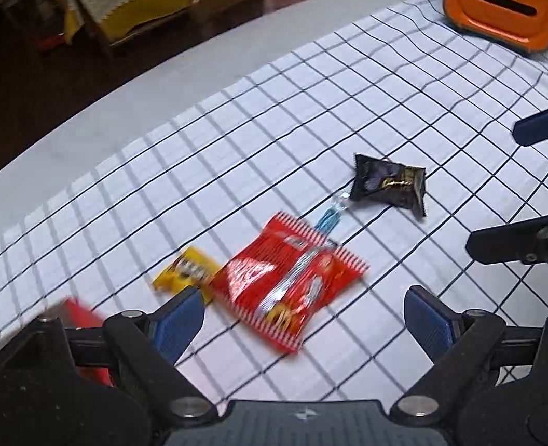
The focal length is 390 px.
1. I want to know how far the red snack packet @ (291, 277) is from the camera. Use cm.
29.6
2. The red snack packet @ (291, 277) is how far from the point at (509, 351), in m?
0.221
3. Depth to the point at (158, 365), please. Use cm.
7.6
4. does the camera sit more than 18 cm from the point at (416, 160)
yes
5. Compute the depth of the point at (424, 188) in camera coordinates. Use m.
0.342
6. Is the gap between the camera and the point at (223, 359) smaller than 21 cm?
no
